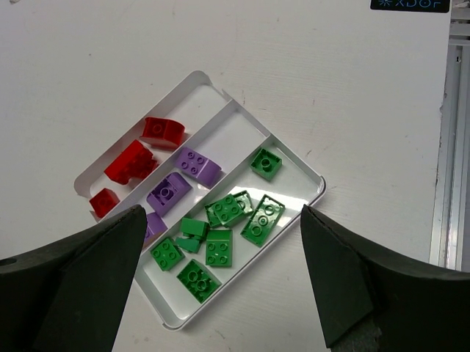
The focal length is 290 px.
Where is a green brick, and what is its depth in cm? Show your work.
Position in the image: (219, 246)
Endpoints: (219, 230), (219, 266)
Size in the image = 266 − 230 = 36 px
Physical size ≈ 4.7 cm
Distance from the camera = focal length × physical size ÷ size in the image = 290 × 4.7 ÷ 36 = 37.9 cm
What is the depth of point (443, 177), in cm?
37.3
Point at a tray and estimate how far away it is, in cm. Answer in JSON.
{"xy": [224, 132], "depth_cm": 43.7}
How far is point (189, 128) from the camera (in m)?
0.45
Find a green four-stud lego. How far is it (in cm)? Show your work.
Position in the image: (266, 164)
Endpoints: (255, 157), (277, 171)
Size in the image = √((277 − 255)² + (171 − 157)²) = 26 px
Physical size ≈ 3.7 cm
Distance from the camera = focal length × physical size ÷ size in the image = 290 × 3.7 ÷ 26 = 41.3 cm
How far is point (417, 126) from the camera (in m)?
0.39
